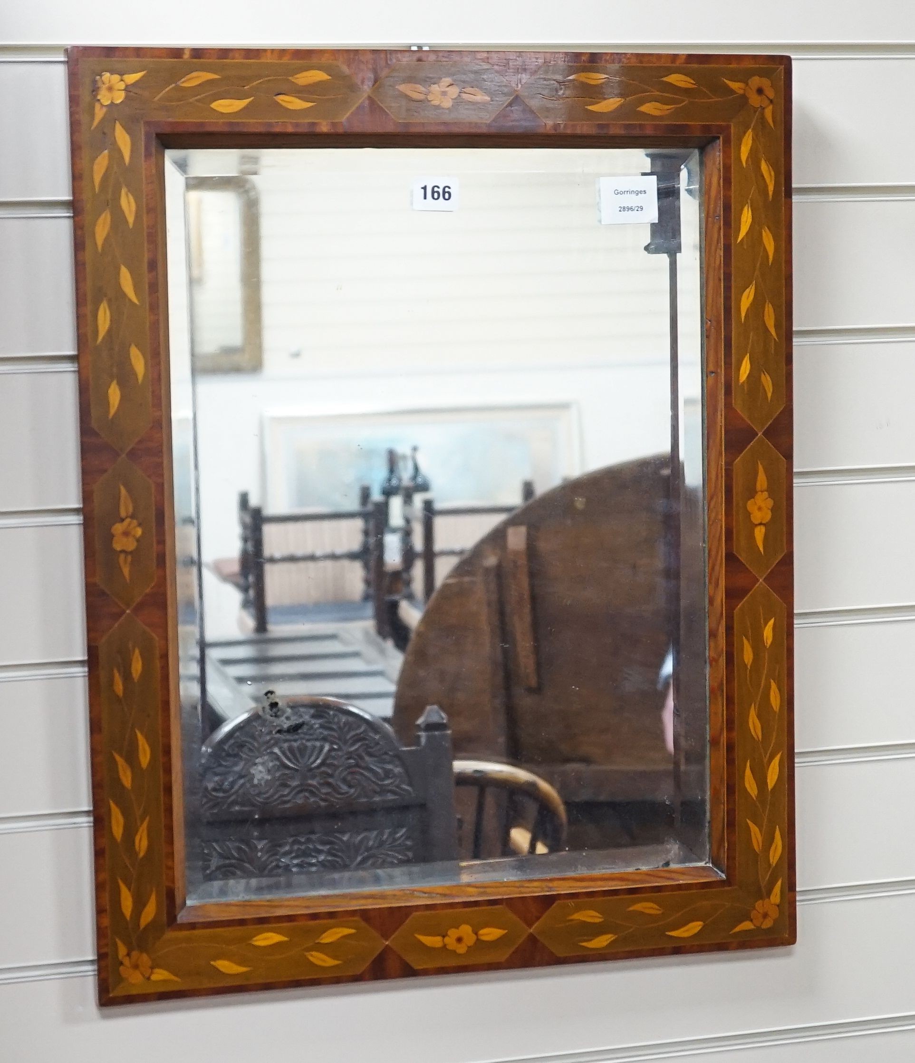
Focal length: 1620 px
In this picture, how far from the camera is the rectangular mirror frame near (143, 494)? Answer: 4.0 feet
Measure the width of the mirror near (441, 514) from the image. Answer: 1.3 feet
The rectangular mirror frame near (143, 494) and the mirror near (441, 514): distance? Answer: 0.7 feet
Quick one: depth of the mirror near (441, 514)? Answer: 4.1 feet
